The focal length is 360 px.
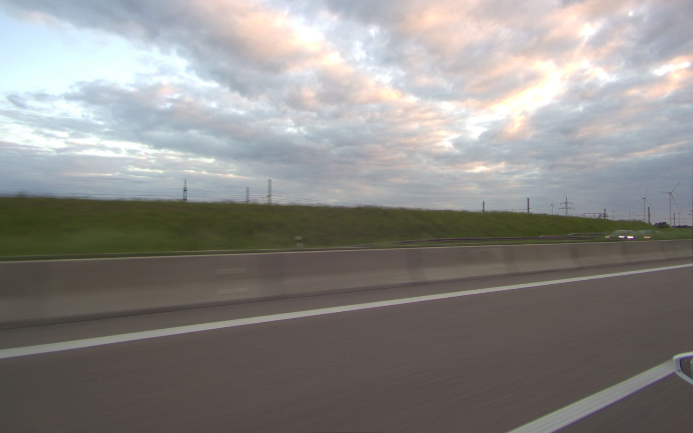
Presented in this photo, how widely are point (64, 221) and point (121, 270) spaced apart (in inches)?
937

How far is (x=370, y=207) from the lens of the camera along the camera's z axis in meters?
39.5

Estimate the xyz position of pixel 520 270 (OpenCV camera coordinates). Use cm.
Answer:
(498, 143, 1032)

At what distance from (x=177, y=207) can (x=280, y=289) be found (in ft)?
83.8

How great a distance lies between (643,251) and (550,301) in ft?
35.3

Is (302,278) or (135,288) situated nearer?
(135,288)

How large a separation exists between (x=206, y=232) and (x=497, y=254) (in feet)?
74.9

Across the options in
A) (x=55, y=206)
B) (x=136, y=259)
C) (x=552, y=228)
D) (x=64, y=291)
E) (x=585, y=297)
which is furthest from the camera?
(x=552, y=228)

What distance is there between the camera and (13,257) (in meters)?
5.98

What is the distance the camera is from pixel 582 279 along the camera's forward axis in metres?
10.3

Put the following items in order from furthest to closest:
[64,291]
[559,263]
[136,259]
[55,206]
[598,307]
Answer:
[55,206], [559,263], [598,307], [136,259], [64,291]

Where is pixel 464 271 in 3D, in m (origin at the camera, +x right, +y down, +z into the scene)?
(2.99, 1.30, 9.23)

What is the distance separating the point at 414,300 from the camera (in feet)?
23.0

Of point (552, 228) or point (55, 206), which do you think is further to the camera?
point (552, 228)

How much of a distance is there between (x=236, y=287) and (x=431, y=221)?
36717 mm

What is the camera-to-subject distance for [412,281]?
8.19 meters

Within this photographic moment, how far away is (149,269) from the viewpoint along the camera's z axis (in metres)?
5.63

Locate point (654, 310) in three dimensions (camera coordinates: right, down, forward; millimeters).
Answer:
(5649, 1622, 6564)

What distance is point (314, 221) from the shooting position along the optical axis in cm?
3327

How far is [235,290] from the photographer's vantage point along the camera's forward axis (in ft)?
20.3

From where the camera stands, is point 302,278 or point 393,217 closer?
point 302,278

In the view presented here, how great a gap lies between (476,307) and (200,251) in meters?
5.57

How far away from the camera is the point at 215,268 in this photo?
6.14 metres
